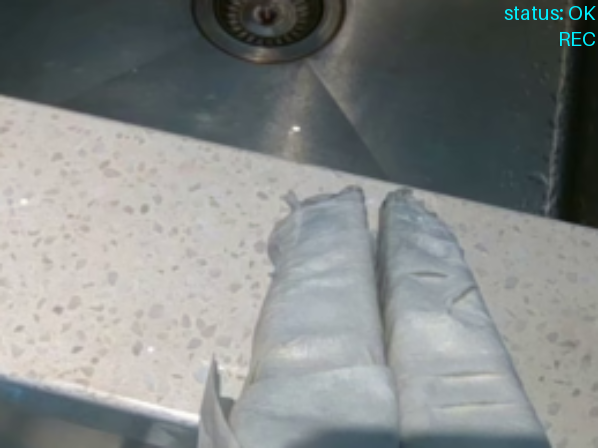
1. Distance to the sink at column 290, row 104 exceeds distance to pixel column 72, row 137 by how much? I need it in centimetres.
About 25.5 cm.
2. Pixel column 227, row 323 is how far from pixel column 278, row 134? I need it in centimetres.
About 28.5 cm.
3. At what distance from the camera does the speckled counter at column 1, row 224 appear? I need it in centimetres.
About 23.8 cm.
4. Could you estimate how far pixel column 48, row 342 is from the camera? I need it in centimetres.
About 22.1 cm.
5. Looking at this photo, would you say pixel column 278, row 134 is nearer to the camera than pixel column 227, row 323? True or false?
False.
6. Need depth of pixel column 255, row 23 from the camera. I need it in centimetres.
About 54.3 cm.
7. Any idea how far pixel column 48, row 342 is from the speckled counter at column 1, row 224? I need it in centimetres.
About 4.3 cm.
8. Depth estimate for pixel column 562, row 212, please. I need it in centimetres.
About 45.3 cm.
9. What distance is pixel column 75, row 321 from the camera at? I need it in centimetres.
About 22.4 cm.
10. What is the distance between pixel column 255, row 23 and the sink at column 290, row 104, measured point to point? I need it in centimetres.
About 7.6 cm.
